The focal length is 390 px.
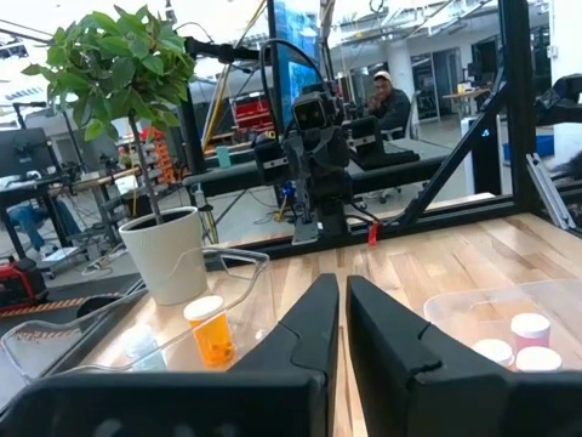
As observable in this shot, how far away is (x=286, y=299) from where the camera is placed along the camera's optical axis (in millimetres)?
473

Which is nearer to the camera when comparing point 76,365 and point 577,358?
point 577,358

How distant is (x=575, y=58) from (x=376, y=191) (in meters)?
3.062

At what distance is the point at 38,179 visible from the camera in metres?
3.561

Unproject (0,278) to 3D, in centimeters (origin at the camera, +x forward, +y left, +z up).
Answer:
(300.6, 218.3, -45.2)

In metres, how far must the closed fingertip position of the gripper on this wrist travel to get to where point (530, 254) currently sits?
0.420

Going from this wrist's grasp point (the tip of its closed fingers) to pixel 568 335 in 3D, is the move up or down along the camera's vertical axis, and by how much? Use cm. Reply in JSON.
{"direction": "down", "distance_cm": 7.6}

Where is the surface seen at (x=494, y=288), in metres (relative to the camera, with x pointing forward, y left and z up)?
(0.393, -0.208, -0.072)

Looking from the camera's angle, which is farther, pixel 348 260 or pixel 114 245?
pixel 114 245

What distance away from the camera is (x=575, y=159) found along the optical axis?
708mm

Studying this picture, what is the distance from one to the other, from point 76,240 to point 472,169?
12.529ft

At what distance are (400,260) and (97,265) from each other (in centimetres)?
332.6

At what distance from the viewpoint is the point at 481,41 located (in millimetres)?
3617

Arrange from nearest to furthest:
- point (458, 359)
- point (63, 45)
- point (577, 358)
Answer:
point (458, 359) → point (577, 358) → point (63, 45)

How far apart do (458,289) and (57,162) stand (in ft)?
13.352

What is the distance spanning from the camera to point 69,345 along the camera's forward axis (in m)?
0.489

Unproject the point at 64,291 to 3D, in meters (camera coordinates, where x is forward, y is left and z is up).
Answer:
(2.917, 1.656, -0.538)

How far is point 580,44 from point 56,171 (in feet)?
14.550

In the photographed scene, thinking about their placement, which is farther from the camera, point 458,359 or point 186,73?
point 186,73

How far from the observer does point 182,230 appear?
54.2 centimetres

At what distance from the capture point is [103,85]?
49.7 cm

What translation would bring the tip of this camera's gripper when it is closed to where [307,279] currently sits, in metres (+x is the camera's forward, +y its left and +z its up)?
(0.399, -0.007, -0.059)

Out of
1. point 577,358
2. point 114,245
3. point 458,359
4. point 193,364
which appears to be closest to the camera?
point 458,359

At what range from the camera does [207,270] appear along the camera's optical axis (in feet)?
2.051

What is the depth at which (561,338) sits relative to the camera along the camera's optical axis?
1.021ft

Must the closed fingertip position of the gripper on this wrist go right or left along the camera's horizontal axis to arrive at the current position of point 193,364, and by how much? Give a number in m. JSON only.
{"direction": "left", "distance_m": 0.113}
